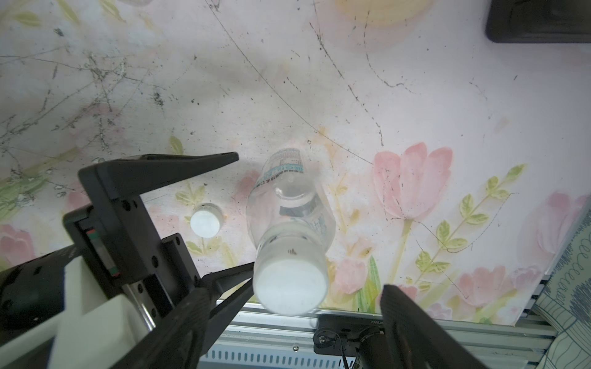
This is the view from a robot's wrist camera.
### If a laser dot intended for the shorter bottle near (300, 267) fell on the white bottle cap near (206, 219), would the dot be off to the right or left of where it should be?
Left

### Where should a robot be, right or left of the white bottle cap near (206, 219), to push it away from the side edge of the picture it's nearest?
Left

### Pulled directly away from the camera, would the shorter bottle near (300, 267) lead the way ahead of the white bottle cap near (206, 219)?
No

